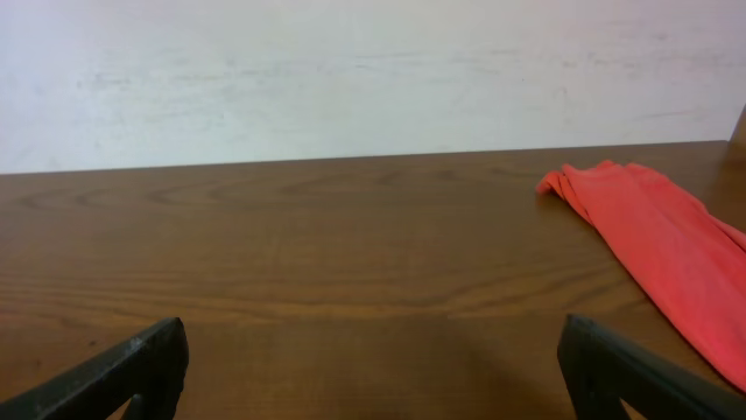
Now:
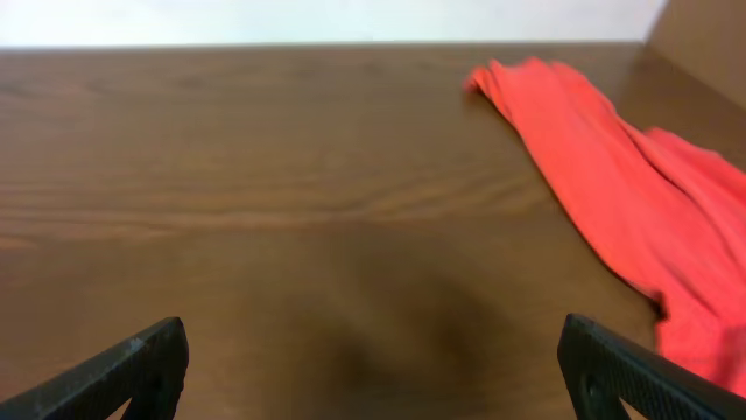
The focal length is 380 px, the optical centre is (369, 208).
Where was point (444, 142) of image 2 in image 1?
[522, 242]
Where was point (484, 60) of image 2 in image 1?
[558, 165]
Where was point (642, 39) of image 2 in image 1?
[729, 139]
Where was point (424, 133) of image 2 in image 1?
[501, 233]
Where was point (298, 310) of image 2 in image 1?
[383, 402]
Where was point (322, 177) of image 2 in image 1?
[404, 273]
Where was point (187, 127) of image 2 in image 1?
[285, 227]
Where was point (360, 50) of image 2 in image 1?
[436, 160]
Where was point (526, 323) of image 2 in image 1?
out of view
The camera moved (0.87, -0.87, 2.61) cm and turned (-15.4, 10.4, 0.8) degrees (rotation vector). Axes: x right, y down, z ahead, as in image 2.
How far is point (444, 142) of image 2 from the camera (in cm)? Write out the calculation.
Same point in image 1: (522, 242)
Lens distortion: small
Without the rotation = (522, 242) rotated by (15.4, -10.4, -0.8) degrees = (447, 138)
Parallax in y = 138 − 142 = -4 px, too small to triangulate
Estimated depth ≈ 38.8 cm
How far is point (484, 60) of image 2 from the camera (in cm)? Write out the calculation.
Same point in image 1: (558, 165)
Lens distortion: small
Without the rotation = (558, 165) rotated by (15.4, -10.4, -0.8) degrees = (486, 60)
Parallax in x = 486 − 484 = 2 px, too small to triangulate
Estimated depth ≈ 52.8 cm
